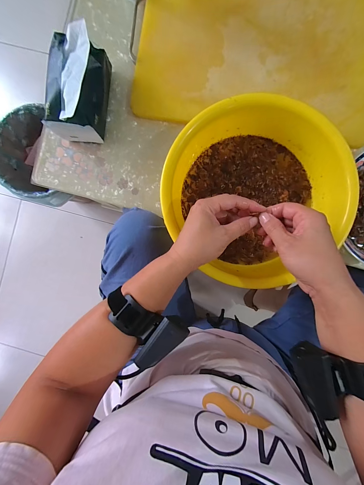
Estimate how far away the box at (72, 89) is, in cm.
37.2
